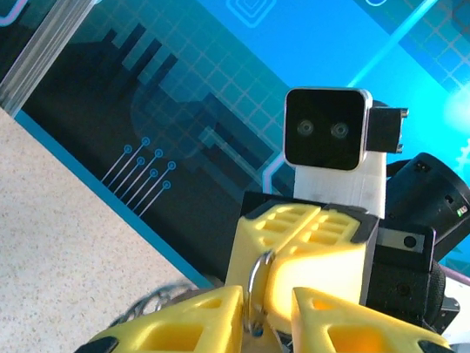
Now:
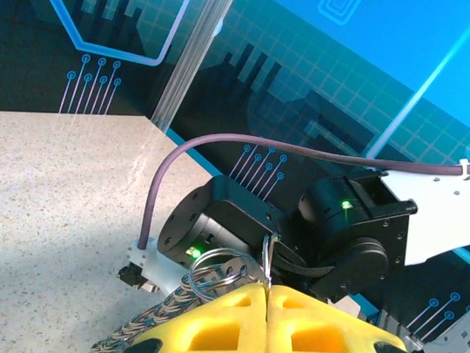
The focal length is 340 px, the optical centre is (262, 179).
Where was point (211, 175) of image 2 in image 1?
[78, 179]
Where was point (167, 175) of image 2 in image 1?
[13, 181]
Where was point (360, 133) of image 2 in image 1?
[259, 149]
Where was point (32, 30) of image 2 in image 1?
out of view
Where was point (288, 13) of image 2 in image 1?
out of view
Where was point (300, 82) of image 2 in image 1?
[199, 82]
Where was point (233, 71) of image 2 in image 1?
[117, 53]
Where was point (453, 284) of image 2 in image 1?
hidden
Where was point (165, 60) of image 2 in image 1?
[19, 21]
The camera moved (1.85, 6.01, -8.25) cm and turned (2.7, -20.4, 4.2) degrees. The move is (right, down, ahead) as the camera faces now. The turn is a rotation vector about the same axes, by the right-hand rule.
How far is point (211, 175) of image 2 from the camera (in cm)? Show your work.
In image 1: (78, 179)
Lens distortion: small
Without the rotation = (78, 179) rotated by (-2.7, 20.4, -4.2) degrees = (215, 202)
Disparity in y = 202 - 175 = 27 px
Pixels from centre = 202 - 179 = 23 px
Depth = (focal length * move down - pixels from centre * move ahead) / disparity = (340 * 6.01 - 23 * (-8.25)) / 27 = (2043.4 - (-189.75)) / 27 = 2233.15 / 27 = 82.7 cm
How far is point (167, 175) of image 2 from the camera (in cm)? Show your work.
In image 1: (13, 181)
Lens distortion: small
Without the rotation = (13, 181) rotated by (-2.7, 20.4, -4.2) degrees = (166, 207)
Disparity in y = 207 - 175 = 32 px
Pixels from centre = 207 - 179 = 28 px
Depth = (focal length * move down - pixels from centre * move ahead) / disparity = (340 * 6.01 - 28 * (-8.25)) / 32 = (2043.4 - (-231)) / 32 = 2274.4 / 32 = 71.1 cm
